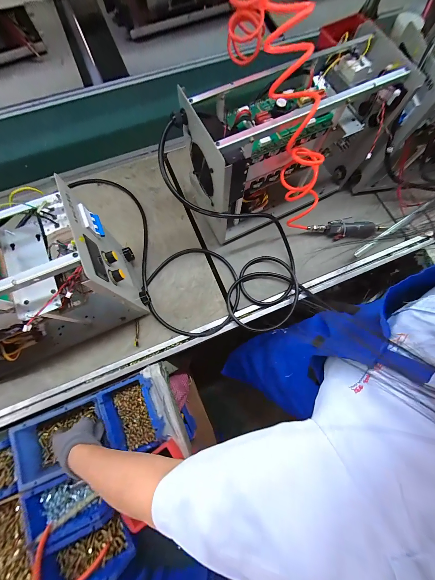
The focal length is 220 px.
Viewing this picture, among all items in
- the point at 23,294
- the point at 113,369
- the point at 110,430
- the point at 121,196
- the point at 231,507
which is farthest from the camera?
the point at 121,196

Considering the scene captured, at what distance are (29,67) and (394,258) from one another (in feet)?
5.009

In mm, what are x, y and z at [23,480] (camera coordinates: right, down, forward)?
(-395, 389, 435)

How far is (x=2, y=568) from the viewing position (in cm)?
43.2

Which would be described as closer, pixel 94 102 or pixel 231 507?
pixel 231 507

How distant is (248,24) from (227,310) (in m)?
0.697

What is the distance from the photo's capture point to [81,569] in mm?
429

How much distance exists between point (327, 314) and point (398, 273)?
494 mm

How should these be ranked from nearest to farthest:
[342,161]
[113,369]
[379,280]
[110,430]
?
[110,430], [113,369], [342,161], [379,280]

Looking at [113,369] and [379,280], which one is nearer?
[113,369]

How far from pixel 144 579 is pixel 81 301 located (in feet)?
1.860

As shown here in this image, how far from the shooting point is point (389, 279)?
78.9 centimetres

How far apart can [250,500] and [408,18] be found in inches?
60.25

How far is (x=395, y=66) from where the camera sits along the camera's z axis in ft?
1.490

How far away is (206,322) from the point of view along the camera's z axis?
0.611 metres

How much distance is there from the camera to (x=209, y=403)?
1.111m

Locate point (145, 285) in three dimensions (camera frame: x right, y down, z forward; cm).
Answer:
(-20.6, -0.9, 62.0)

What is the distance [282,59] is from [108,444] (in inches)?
32.89

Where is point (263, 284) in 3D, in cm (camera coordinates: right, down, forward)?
(13.5, -1.4, 63.9)

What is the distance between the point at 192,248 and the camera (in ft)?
2.151

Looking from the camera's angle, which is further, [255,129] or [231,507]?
[255,129]

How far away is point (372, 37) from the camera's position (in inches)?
18.07

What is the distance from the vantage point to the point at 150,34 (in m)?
0.909
